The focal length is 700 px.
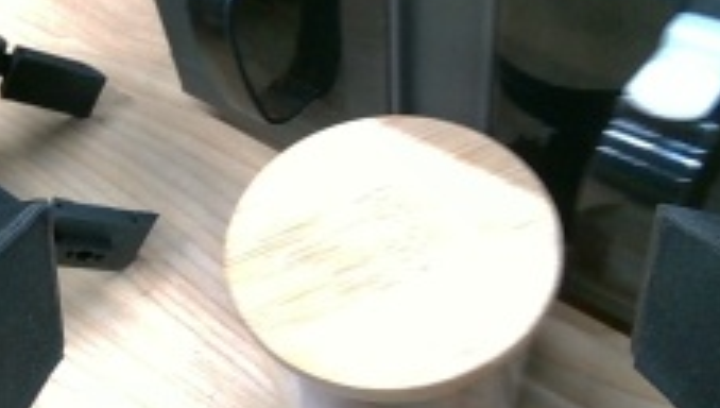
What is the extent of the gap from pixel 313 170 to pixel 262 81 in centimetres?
6.1

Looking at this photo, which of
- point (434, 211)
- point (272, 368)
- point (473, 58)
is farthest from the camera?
point (272, 368)

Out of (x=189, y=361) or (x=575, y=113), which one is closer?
(x=575, y=113)

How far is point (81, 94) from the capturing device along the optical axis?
0.951 ft

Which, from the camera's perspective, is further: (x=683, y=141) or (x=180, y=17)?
(x=180, y=17)

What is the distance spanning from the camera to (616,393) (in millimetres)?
208

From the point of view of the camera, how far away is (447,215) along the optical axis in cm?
14.5

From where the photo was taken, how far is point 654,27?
129 millimetres

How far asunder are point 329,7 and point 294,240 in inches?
2.73

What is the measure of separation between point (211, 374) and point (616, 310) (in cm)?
12.3

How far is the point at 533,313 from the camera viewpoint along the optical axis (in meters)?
0.13

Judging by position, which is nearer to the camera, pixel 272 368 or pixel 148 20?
pixel 272 368

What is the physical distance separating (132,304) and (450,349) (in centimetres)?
14.9

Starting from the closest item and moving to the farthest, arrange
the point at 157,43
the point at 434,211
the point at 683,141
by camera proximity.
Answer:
the point at 683,141
the point at 434,211
the point at 157,43

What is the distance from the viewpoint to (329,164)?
6.19 inches

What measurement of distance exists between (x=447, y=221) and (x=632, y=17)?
51 millimetres

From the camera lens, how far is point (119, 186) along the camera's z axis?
27.5 cm

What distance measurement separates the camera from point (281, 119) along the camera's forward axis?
208 mm

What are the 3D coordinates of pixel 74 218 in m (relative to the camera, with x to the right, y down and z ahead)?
(-0.095, 0.005, 0.222)

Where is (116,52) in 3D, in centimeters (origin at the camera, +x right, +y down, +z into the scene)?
(-12.0, -7.5, 32.9)

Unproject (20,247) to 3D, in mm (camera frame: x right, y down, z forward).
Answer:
(-41, 5, 80)

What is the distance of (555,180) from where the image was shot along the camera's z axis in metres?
0.17
